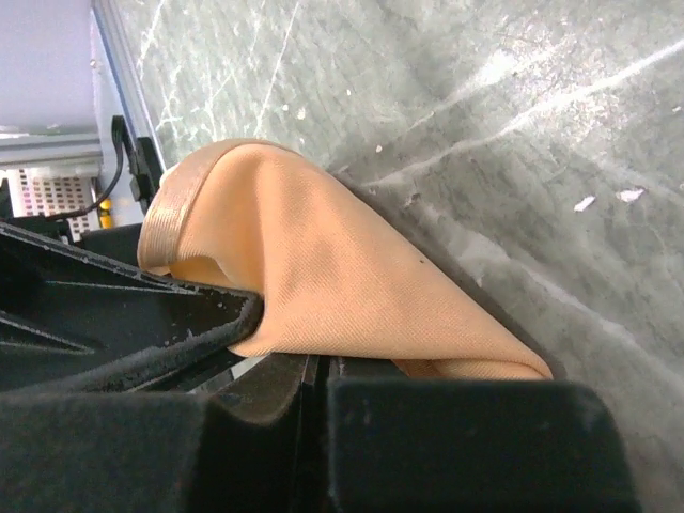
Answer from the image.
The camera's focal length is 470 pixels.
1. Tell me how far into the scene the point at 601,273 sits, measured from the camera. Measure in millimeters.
approximately 92mm
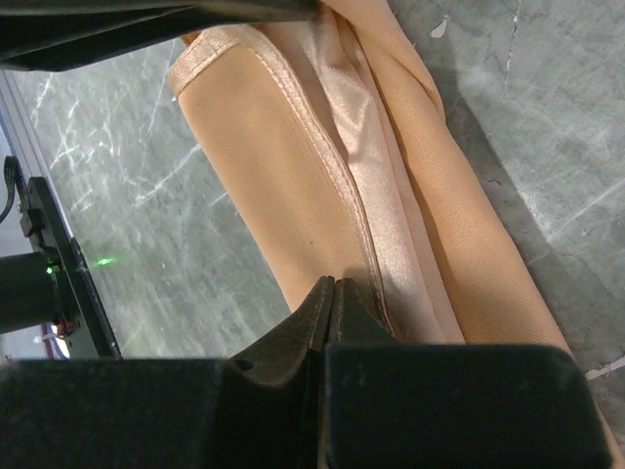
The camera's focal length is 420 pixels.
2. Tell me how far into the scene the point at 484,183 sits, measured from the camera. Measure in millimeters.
approximately 117mm
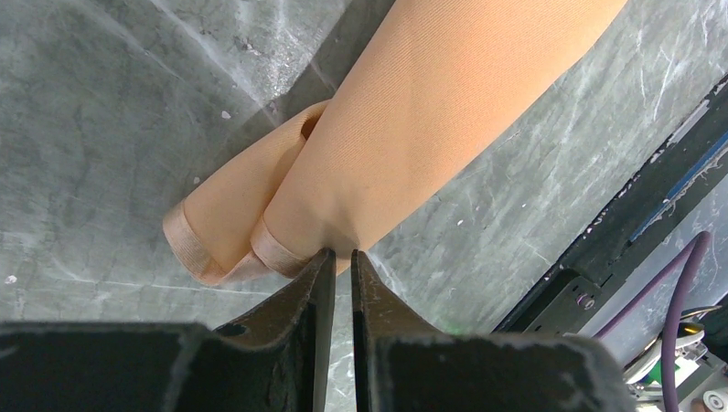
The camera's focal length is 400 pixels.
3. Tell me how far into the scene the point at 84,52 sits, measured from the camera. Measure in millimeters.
approximately 93mm
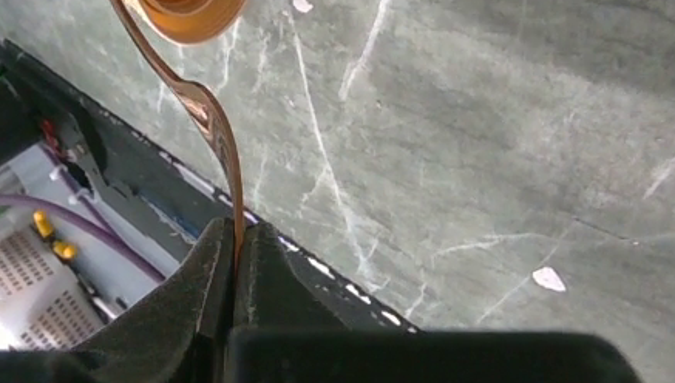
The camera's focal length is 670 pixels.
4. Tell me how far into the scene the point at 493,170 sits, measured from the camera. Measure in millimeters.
approximately 186mm
